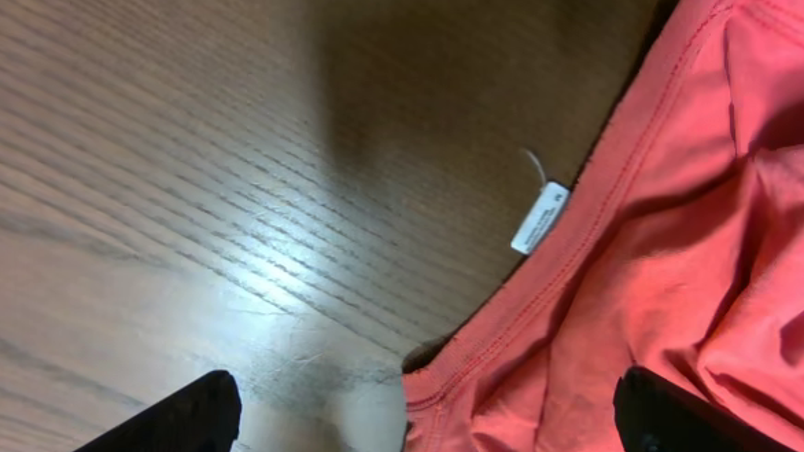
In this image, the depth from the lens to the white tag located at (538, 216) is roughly 7.4 inches.
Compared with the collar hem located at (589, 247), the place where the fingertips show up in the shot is lower.
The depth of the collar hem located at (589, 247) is 7.4 inches.
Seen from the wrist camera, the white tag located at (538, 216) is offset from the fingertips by 1.8 inches right.
